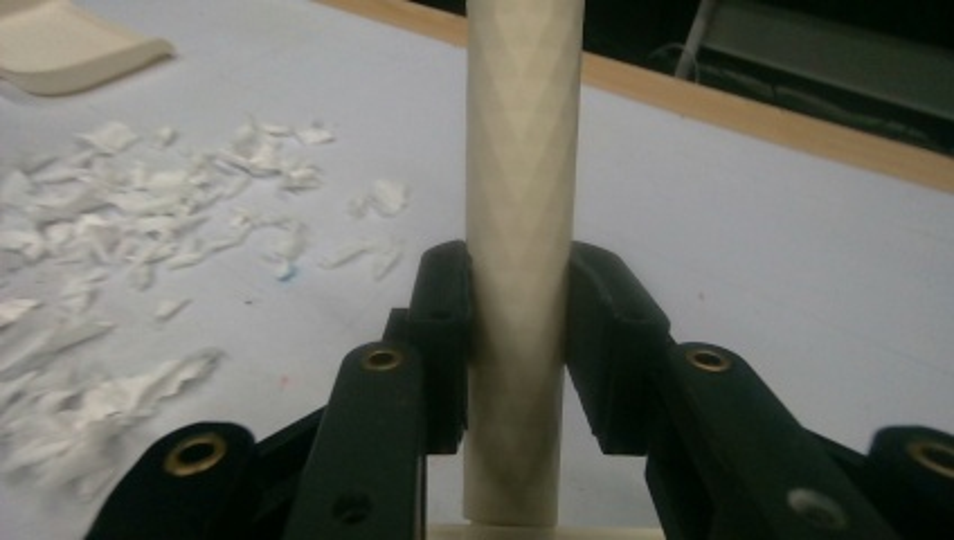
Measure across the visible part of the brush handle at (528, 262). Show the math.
True size ≈ 1.7 cm
Edge pixels: (474, 261), (566, 263)
Apparent size = √((566 - 474)² + (263 - 261)²) = 92 px
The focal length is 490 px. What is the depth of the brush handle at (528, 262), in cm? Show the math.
Depth = focal length · true size / apparent size = 490 · 1.7 / 92 = 9.1 cm
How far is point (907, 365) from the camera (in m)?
0.22
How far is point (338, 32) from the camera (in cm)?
43.4
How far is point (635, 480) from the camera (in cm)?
18.3
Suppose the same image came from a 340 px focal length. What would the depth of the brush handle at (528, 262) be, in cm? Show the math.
Depth = focal length · true size / apparent size = 340 · 1.7 / 92 = 6.3 cm
